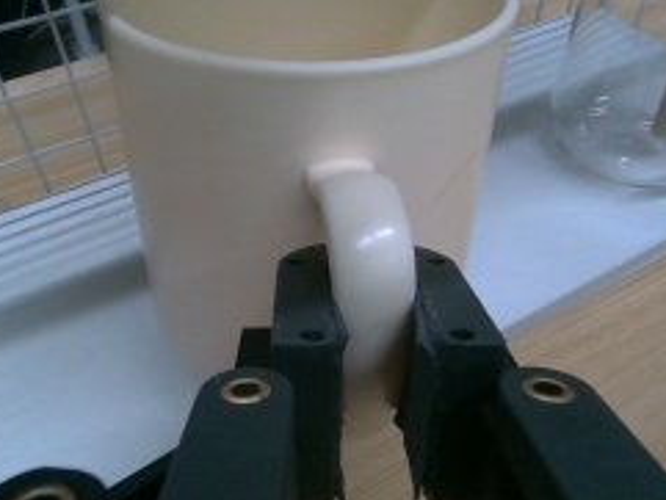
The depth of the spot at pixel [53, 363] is 0.192 m.
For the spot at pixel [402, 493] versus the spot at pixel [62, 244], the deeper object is the spot at pixel [62, 244].
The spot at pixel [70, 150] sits 0.288 m from the camera.
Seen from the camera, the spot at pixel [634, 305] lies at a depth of 0.225 m.
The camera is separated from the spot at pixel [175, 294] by 0.158 m.
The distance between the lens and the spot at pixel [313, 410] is 0.079 m.
